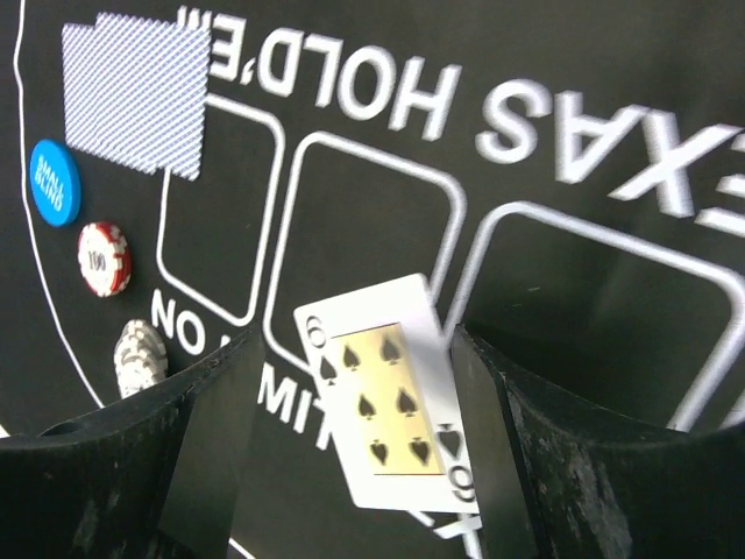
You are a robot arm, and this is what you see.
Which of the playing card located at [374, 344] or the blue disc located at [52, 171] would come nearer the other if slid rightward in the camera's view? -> The blue disc
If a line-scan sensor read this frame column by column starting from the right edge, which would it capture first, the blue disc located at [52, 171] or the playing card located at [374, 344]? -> The playing card
